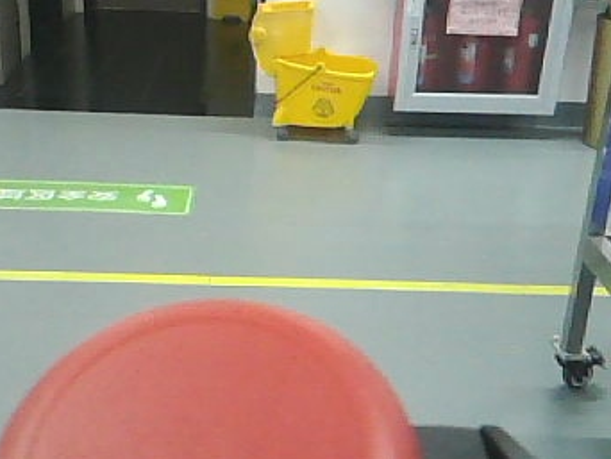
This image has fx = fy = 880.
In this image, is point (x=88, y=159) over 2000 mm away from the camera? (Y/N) Y
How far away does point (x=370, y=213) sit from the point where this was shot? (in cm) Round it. Estimated at 304 cm.
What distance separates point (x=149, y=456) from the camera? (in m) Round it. Roughly 0.08 m from the viewpoint.
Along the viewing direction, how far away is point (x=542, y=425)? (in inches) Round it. Approximately 77 in.
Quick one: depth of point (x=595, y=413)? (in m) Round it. It's roughly 2.01 m from the lens.
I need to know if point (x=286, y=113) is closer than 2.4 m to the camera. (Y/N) N
